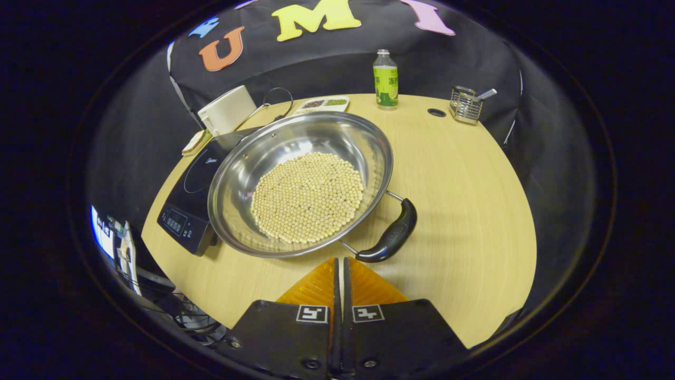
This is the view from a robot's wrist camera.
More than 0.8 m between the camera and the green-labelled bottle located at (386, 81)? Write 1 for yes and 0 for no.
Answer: 0
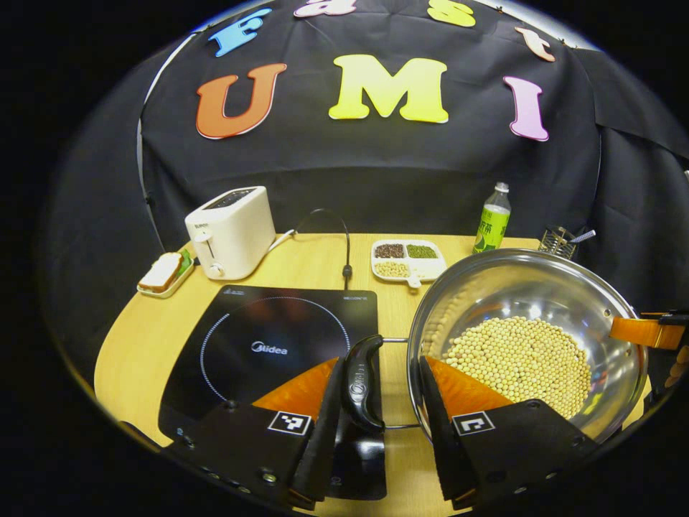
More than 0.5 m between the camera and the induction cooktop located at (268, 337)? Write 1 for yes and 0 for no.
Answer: 0
